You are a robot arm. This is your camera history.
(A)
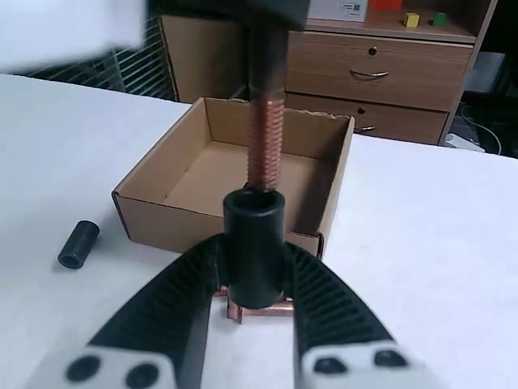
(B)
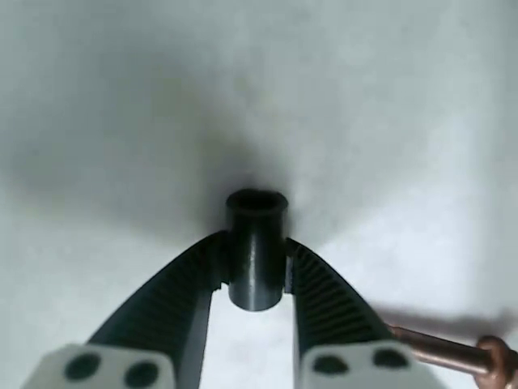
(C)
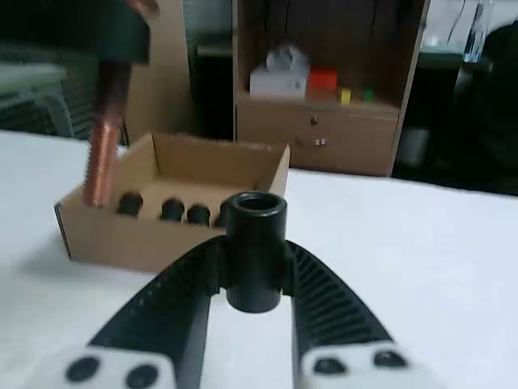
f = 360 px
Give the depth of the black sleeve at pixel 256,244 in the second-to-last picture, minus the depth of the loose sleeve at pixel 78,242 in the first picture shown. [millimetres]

-163 millimetres.

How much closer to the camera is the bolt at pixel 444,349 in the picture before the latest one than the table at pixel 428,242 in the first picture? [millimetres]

165 millimetres.

